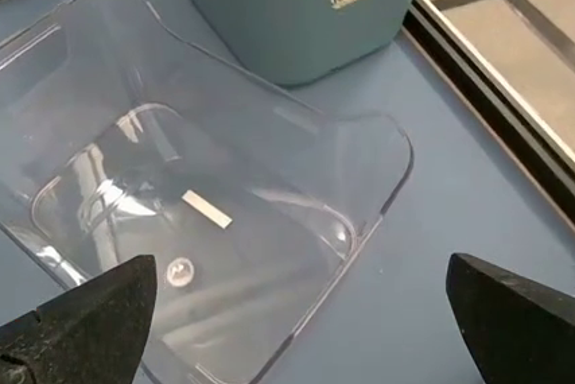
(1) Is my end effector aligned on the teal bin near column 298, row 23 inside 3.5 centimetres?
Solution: nope
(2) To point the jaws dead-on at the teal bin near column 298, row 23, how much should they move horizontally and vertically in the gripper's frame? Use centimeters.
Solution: Right: 0.8 centimetres / up: 6.6 centimetres.
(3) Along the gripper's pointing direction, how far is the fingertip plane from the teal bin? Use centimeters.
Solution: Approximately 24.0 centimetres.
